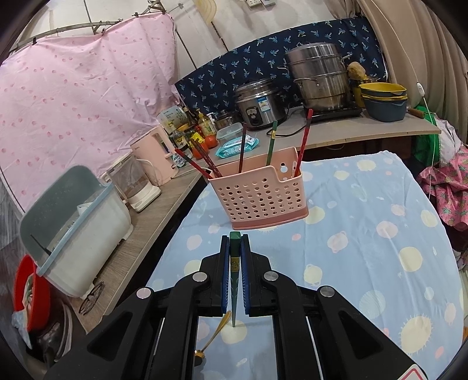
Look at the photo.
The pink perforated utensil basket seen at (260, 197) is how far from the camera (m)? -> 0.362 metres.
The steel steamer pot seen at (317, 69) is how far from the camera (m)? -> 0.559 metres.
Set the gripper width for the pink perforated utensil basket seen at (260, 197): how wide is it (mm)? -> 177 millimetres.
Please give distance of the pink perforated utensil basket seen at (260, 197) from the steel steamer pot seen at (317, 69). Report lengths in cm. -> 63.9 centimetres.
